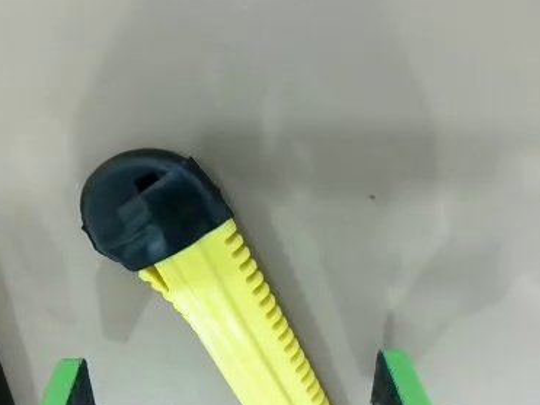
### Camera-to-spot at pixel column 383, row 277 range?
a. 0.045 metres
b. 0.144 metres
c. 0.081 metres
b

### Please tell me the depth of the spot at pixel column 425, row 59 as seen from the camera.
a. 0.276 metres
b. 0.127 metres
b

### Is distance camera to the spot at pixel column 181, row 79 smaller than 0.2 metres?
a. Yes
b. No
a

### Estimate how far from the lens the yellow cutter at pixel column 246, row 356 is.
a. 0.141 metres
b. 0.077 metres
a

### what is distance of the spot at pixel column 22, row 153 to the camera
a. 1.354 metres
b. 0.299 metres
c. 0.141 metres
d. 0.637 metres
c

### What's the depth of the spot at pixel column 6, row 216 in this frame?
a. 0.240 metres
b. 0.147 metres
b

